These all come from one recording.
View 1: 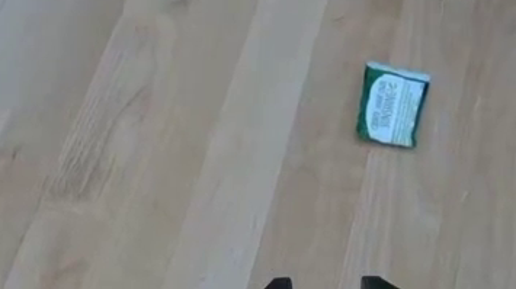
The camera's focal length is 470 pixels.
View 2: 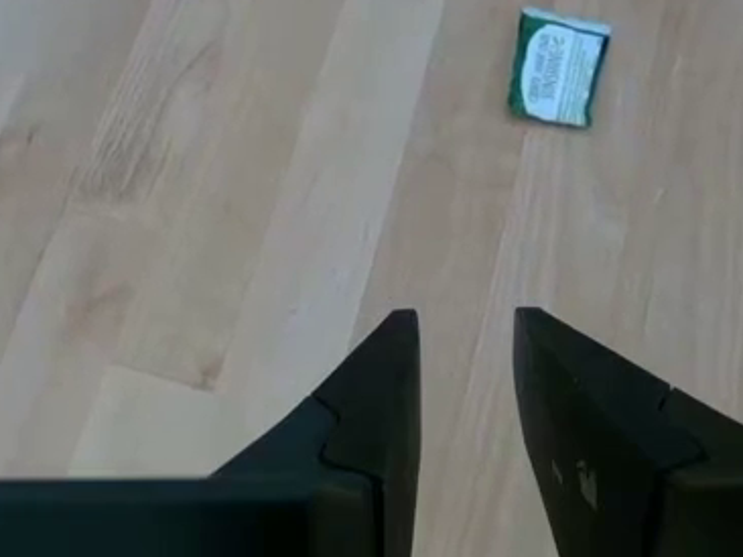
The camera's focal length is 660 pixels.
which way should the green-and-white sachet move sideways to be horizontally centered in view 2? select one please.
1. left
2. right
1
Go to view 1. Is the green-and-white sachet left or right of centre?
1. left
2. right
2
